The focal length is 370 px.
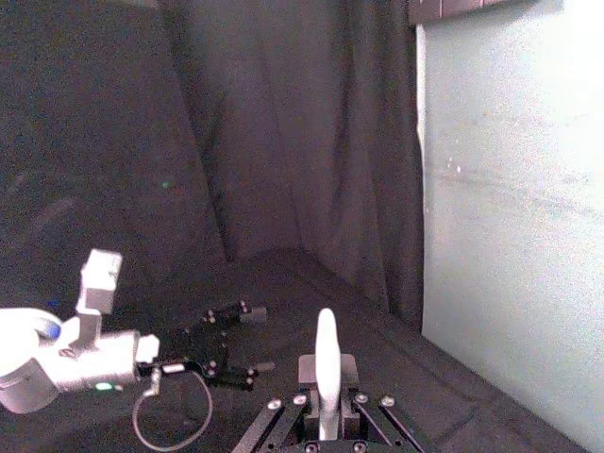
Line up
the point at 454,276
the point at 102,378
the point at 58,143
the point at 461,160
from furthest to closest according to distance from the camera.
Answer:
the point at 454,276 > the point at 461,160 > the point at 58,143 > the point at 102,378

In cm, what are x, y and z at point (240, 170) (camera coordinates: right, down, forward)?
(-13.8, -12.8, 83.7)

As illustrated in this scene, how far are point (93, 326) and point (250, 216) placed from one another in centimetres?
55.8

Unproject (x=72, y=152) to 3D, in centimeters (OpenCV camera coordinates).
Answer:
(-43.3, -14.1, 69.5)

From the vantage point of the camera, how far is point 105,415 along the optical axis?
0.492 meters

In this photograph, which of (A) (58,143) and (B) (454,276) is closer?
(A) (58,143)

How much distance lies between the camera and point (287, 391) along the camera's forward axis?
1.657 ft

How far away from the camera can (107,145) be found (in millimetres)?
715

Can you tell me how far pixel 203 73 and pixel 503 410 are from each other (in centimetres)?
74.1

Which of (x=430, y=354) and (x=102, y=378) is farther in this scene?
(x=430, y=354)

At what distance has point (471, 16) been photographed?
0.677 m

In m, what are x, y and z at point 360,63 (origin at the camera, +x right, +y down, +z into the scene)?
(0.128, -0.352, 0.796)

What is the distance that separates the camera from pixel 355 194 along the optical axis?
2.969 ft

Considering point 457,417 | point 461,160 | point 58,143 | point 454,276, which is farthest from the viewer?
point 454,276

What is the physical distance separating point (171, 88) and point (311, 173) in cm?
35.0

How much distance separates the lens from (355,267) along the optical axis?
0.976 meters

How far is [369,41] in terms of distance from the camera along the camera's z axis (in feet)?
2.553

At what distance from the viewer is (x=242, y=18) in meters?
0.719

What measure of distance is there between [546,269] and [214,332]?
60.7cm

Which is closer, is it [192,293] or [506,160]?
[506,160]

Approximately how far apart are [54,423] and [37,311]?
175 millimetres

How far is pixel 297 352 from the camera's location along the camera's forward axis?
1.887 ft

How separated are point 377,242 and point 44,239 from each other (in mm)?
736
